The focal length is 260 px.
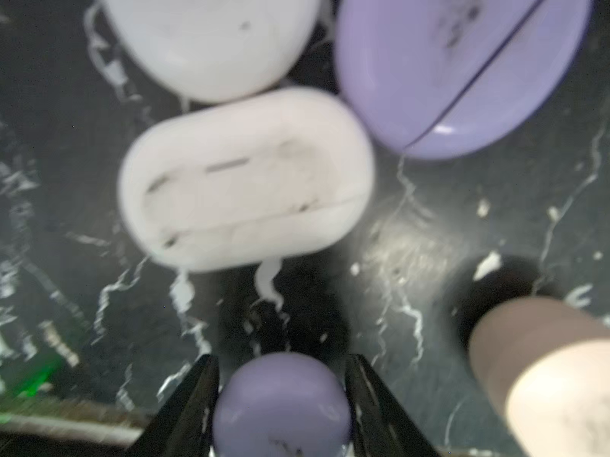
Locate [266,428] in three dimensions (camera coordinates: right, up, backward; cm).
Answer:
(-1.1, -5.1, -7.0)

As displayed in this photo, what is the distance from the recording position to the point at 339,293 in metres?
0.10

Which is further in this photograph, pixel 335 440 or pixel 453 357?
pixel 453 357

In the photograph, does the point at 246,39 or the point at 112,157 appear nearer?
the point at 246,39

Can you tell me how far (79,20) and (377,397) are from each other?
129 mm

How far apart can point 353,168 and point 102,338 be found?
0.12 m

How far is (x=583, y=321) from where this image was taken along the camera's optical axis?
82mm

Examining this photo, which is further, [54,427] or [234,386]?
[54,427]

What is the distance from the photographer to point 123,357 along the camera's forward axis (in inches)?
4.15

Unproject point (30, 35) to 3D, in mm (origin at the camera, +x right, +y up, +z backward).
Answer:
(-79, 52, -66)

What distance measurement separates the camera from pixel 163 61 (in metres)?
0.05

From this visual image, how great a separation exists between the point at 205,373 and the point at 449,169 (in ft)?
0.30

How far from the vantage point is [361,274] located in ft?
0.31

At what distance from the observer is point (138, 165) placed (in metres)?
0.06

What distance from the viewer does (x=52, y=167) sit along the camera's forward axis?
0.258 ft

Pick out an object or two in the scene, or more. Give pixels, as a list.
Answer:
- lilac case [281, 408]

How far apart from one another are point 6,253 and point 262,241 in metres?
0.11

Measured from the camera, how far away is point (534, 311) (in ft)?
0.29
